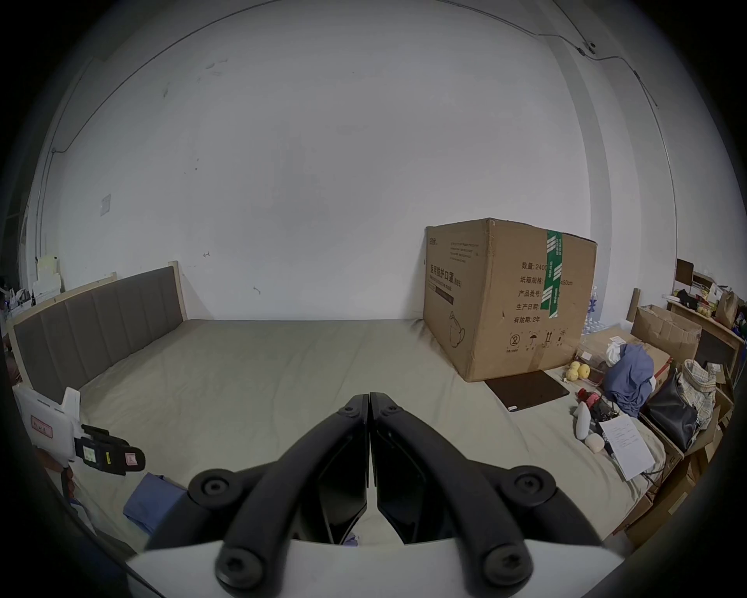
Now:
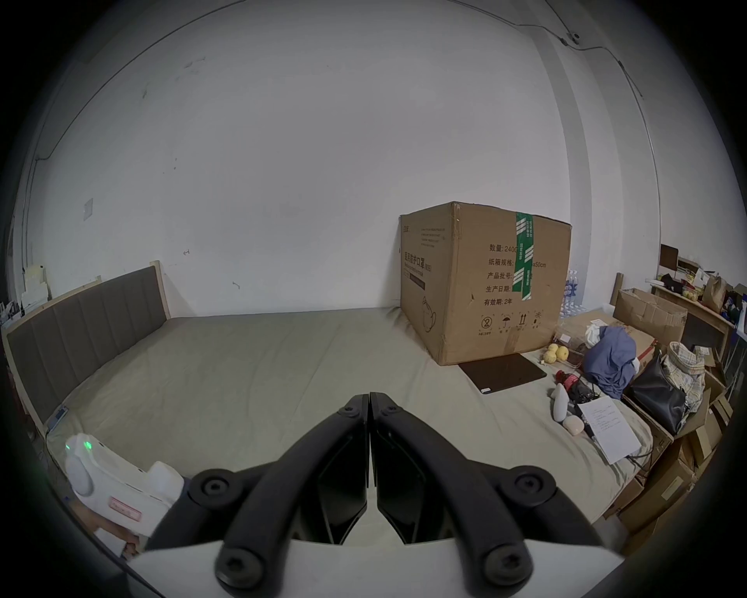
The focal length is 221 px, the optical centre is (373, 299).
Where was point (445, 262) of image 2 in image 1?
[478, 279]
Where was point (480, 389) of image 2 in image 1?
[507, 407]
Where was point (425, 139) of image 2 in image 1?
[452, 151]
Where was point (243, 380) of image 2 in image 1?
[265, 390]
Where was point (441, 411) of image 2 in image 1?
[470, 429]
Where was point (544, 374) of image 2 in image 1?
[567, 392]
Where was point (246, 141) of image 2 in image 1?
[272, 145]
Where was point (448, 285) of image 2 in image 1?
[480, 302]
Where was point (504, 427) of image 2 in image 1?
[530, 445]
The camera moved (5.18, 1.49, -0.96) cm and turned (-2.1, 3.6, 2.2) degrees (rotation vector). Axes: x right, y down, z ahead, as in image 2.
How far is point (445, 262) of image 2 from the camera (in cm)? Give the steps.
In image 1: (478, 279)
Lens distortion: too large to triangulate
Estimated depth ~ 61.0 cm
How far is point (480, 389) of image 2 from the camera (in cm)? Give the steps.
In image 1: (507, 407)
Lens distortion: too large to triangulate
Estimated depth ~ 53.6 cm
